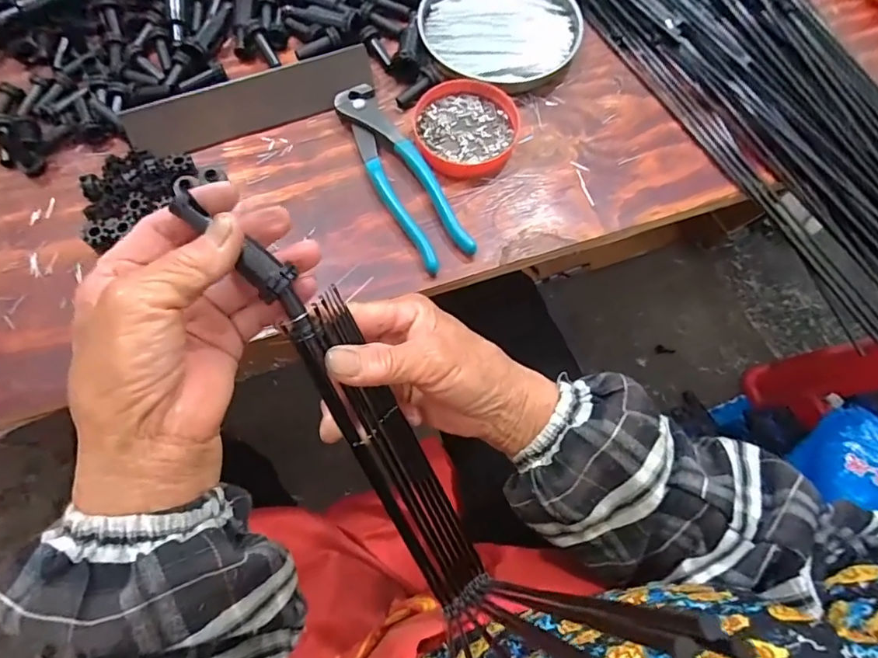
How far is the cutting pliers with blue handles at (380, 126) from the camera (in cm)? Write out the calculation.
Edges: (335, 94), (440, 266)
Actual size ~ 15.0 cm
Size in the image = sqrt((440 - 335)**2 + (266 - 94)**2) = 202 px
Focal length ~ 500 px
Depth = focal length * actual size / size in the image = 500 * 15.0 / 202 = 37.1 cm
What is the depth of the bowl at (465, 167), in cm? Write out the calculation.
Edges: (413, 127), (520, 127)
Actual size ~ 8.3 cm
Size in the image = 520 - 413 = 107 px
Depth = focal length * actual size / size in the image = 500 * 8.3 / 107 = 38.8 cm
